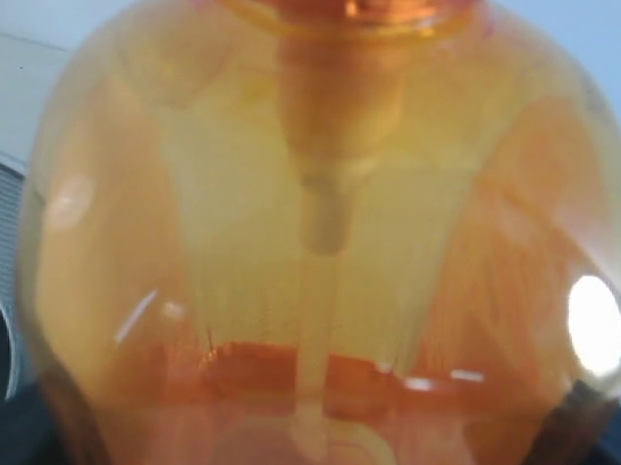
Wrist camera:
Q: How far from point 576,52 is point 573,69? [mm] Format: JSON
A: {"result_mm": 13}
Q: what is distance between point 611,45 and point 586,19
[mm] Format: JSON
A: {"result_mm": 28}
Q: How far away from the viewer does point 586,19 sit? [mm] Format: JSON
A: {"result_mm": 374}
Q: More than 200 mm between the camera and point 611,45? Format: JSON
A: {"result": true}
Q: camera to point 573,69 distance pls
[mm] Format: JSON
A: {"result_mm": 400}
